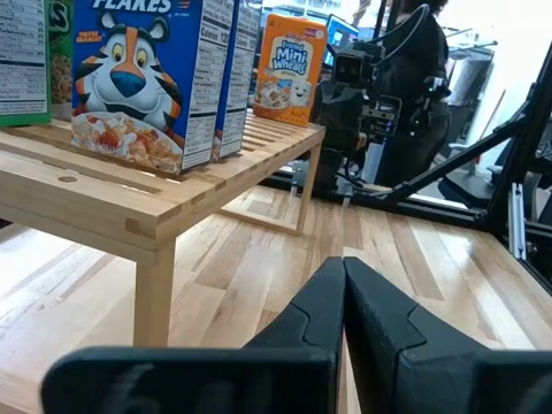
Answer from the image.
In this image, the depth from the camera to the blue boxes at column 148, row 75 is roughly 8.2 inches.
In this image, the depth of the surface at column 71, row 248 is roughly 17.7 inches.
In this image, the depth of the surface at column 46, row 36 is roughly 10.0 inches.
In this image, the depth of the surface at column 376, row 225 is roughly 26.0 inches.
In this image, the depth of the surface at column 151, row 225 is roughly 6.7 inches.
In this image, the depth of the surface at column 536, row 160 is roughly 26.5 inches.
